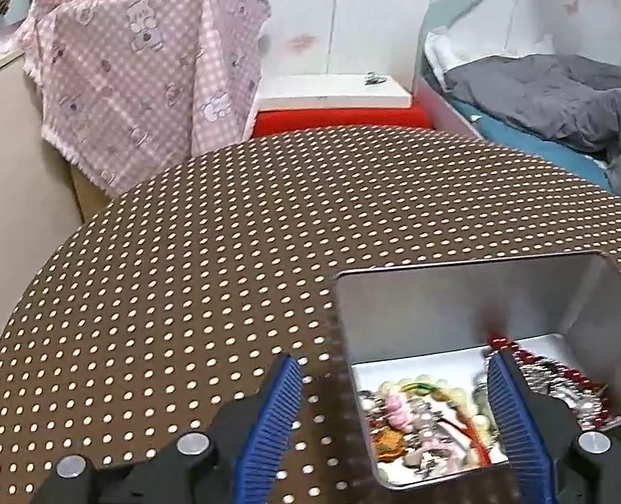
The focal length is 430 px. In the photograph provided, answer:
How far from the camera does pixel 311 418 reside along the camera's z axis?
195 mm

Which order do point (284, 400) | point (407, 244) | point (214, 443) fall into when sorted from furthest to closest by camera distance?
point (407, 244), point (284, 400), point (214, 443)

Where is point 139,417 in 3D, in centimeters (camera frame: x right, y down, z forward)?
(-8.7, 8.0, 19.2)

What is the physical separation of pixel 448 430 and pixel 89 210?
122.5 centimetres

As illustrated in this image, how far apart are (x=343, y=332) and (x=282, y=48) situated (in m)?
1.66

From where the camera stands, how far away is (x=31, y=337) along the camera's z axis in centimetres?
22.6

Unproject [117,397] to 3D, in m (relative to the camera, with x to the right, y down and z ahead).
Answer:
(-0.103, 0.073, 0.200)

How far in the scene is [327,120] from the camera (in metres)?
1.47

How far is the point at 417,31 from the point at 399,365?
1.72 meters

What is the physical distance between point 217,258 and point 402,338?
13.9 centimetres

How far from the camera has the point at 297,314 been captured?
247mm

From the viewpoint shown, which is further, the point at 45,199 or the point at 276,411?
the point at 45,199

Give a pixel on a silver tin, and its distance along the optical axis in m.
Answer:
[462, 271], 0.181 m

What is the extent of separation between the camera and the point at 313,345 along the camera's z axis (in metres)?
0.23

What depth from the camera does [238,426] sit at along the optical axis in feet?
0.29

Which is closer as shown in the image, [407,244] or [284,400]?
[284,400]

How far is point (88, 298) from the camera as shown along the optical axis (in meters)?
0.26

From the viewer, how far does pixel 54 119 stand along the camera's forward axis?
3.001 feet
